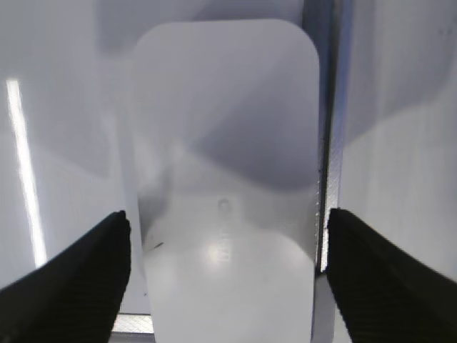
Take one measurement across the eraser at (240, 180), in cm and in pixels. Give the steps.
Physical span ≈ 6.1 cm
Opposite edges: (138, 182), (317, 180)
Span in the image = √((317 − 138)² + (182 − 180)²) = 179 px
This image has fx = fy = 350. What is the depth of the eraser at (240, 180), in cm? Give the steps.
Distance from the camera = focal length × physical span / span in the image = 350 × 6.1 / 179 = 11.9 cm
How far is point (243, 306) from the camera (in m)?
0.14
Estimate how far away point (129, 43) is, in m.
0.15
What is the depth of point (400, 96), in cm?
15.3
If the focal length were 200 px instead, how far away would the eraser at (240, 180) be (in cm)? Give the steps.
Distance from the camera = focal length × physical span / span in the image = 200 × 6.1 / 179 = 6.8 cm
